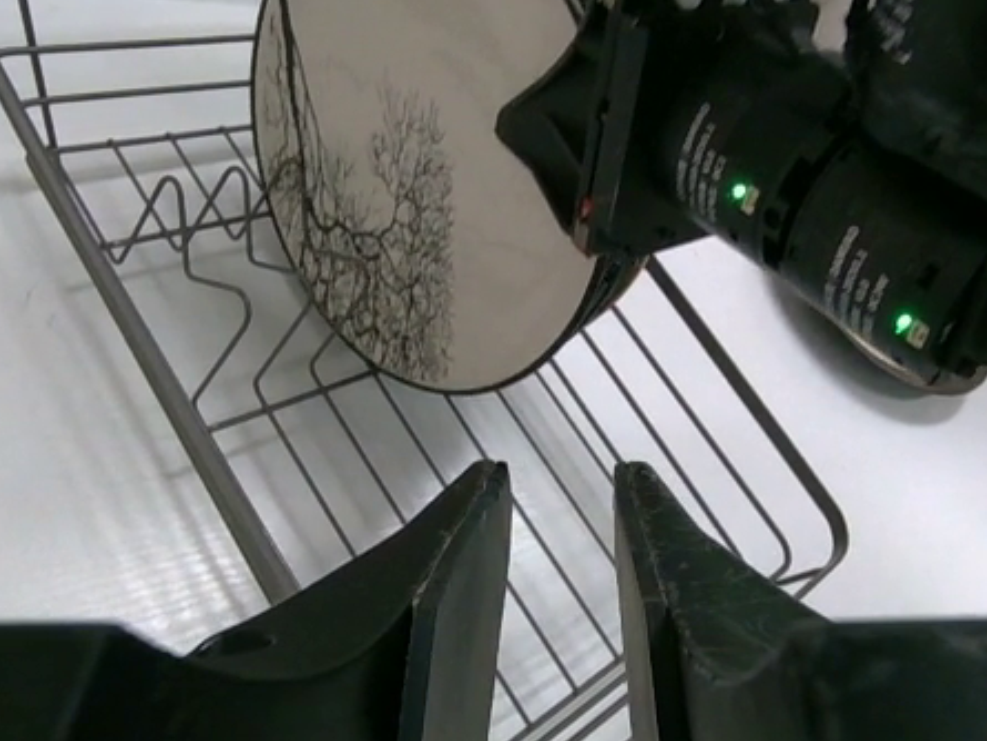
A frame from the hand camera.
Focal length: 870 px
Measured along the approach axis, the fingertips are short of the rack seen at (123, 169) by 0.30 meters.
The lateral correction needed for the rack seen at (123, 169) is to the left.
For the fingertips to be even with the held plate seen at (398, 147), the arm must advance 0.23 meters.
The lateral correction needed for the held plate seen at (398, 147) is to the left.
